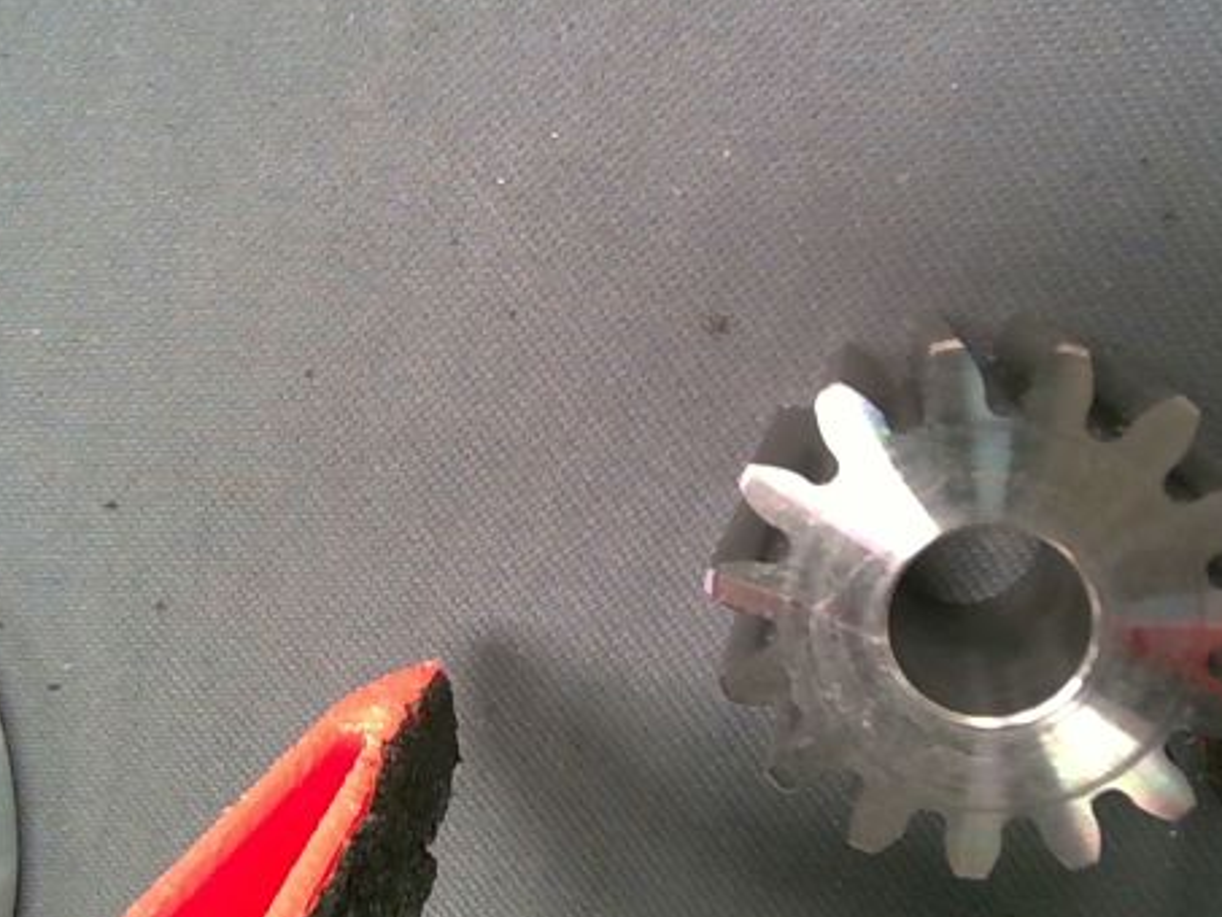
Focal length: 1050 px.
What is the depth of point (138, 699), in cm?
11.4
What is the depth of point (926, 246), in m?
0.095
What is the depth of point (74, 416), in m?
0.108
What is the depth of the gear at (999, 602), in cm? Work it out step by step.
Real size ≈ 3.7 cm
Edge pixels: (855, 772), (1175, 396)
Size in the image = √((1175 − 855)² + (772 − 396)²) = 494 px
Distance from the camera = focal length × real size ÷ size in the image = 1050 × 3.7 ÷ 494 = 7.9 cm
